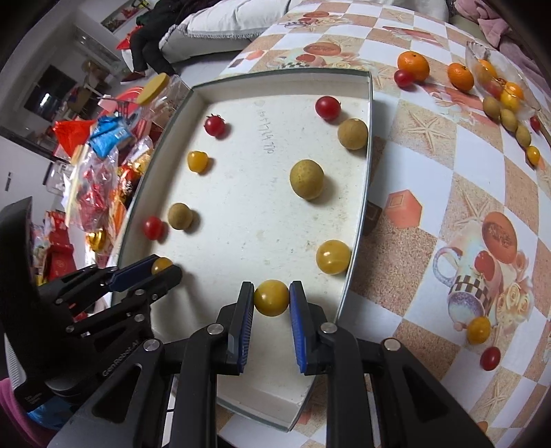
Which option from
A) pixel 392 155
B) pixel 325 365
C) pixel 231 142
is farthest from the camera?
pixel 231 142

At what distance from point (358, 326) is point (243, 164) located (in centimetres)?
16.4

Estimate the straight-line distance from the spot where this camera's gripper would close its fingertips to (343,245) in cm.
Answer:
5.5

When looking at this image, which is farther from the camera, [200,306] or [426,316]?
[200,306]

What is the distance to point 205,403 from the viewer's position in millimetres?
44

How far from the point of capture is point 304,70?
0.510 ft

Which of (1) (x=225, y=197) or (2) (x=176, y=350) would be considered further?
(1) (x=225, y=197)

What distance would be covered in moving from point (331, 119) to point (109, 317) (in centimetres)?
22.7

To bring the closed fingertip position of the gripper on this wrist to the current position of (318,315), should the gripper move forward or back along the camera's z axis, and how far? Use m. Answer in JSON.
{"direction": "back", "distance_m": 0.035}

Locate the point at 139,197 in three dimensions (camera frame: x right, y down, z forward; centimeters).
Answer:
(-13.8, -4.0, 19.1)

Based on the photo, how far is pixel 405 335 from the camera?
11.6 centimetres

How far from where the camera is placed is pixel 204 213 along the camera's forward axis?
188mm

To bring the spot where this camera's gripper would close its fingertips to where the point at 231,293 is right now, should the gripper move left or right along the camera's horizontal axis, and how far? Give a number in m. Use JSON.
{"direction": "left", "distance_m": 0.032}

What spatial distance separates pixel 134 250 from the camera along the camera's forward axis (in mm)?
195

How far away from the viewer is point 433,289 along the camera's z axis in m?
0.115

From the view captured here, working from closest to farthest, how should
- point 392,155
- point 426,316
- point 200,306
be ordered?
point 426,316
point 392,155
point 200,306

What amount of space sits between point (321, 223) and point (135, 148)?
59.6 cm

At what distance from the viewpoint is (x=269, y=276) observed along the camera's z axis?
6.13 inches

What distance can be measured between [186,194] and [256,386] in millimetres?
191

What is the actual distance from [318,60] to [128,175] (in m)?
0.468

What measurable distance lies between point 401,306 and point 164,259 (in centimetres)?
19.8

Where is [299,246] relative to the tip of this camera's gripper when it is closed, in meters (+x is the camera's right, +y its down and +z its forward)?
(0.020, -0.028, 0.024)

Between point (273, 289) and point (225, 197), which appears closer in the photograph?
point (273, 289)

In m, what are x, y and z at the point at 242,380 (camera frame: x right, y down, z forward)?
(-0.023, 0.120, 0.145)

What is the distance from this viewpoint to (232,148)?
0.195 meters

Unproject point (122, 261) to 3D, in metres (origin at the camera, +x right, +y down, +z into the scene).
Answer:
(-0.156, 0.028, 0.183)

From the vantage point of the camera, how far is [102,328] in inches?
3.61
